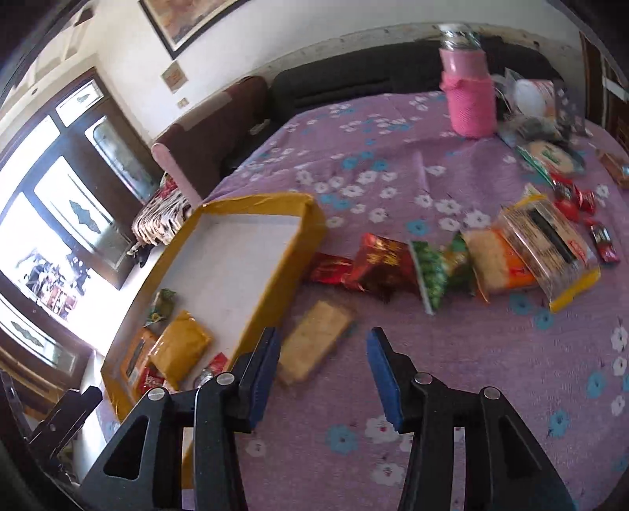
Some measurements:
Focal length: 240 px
Operator: Determine whether the pink bottle or the tan biscuit pack is closer to the camera.
[1] the pink bottle [2] the tan biscuit pack
Robot: 2
Operator: Longest side of the tan biscuit pack — how long?
[1] 1.8 in [2] 3.0 in
Robot: 2
